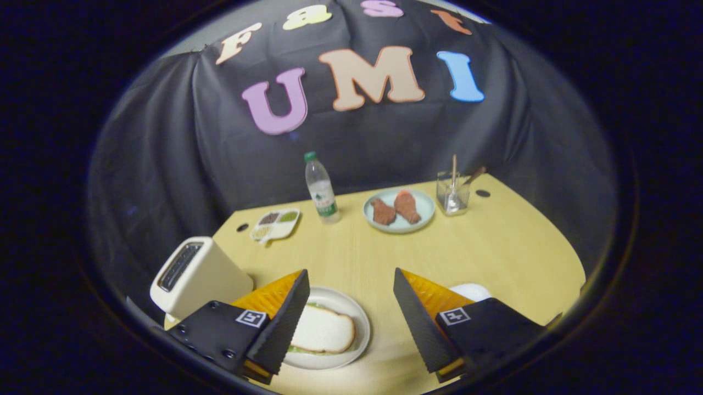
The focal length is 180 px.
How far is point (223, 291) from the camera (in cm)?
22.7
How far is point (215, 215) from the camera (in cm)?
69.2
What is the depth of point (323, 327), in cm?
22.2
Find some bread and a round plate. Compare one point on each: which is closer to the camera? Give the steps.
Bread: at (325, 331), depth ≈ 21.5 cm
Round plate: at (401, 226), depth ≈ 45.5 cm
Depths: 21.5 < 45.5
Closer: bread
